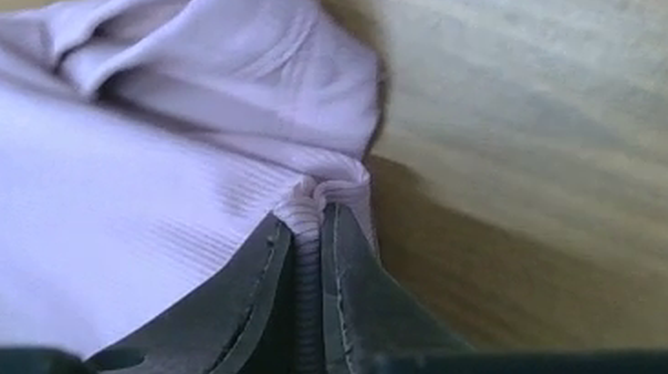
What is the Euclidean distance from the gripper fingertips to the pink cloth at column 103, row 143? 5.7 cm
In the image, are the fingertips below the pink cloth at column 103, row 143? yes
